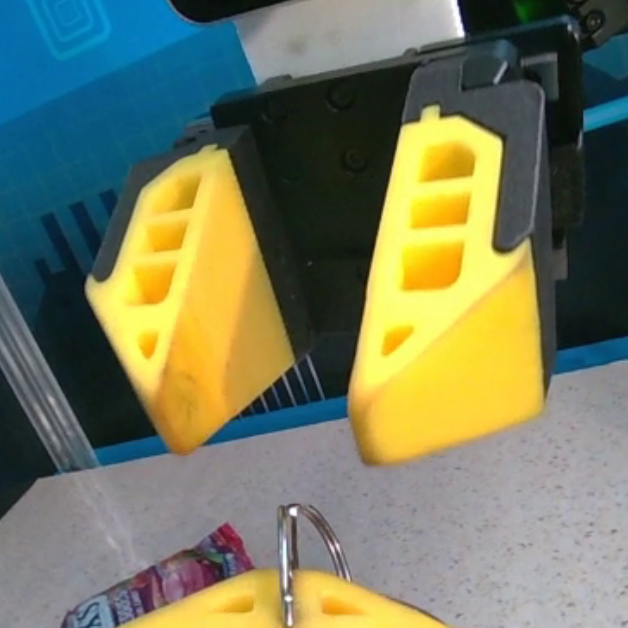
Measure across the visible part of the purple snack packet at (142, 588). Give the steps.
Real span ≈ 14.9 cm
Edge pixels: (63, 623), (241, 545)
Span in pixels = √((241 − 63)² + (623 − 545)²) = 194 px
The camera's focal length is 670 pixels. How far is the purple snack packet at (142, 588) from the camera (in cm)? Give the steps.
Distance = focal length × real span ÷ span in pixels = 670 × 14.9 ÷ 194 = 51.5 cm
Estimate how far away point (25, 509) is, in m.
0.79
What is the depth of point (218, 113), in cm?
15.8
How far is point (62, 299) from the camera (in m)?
0.82
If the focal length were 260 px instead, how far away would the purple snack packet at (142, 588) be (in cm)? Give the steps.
Distance = focal length × real span ÷ span in pixels = 260 × 14.9 ÷ 194 = 20.0 cm
